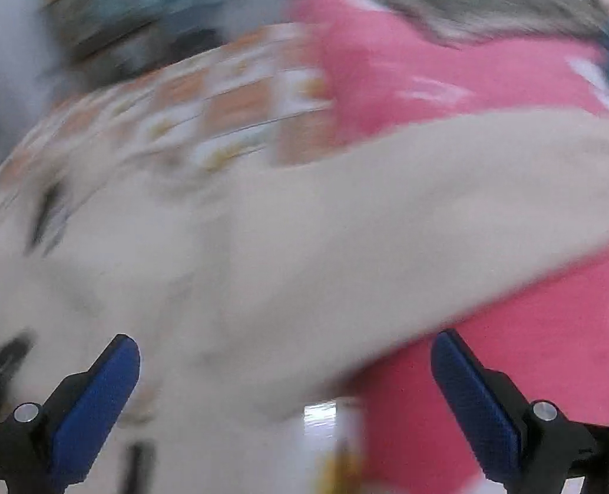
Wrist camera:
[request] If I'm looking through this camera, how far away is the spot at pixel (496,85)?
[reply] 30.7 centimeters
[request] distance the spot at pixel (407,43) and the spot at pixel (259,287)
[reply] 34.2 centimeters
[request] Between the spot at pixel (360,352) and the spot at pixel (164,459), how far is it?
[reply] 12.6 centimeters
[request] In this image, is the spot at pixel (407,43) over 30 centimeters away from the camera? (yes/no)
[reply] Yes
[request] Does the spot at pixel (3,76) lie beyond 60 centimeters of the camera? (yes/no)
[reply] Yes
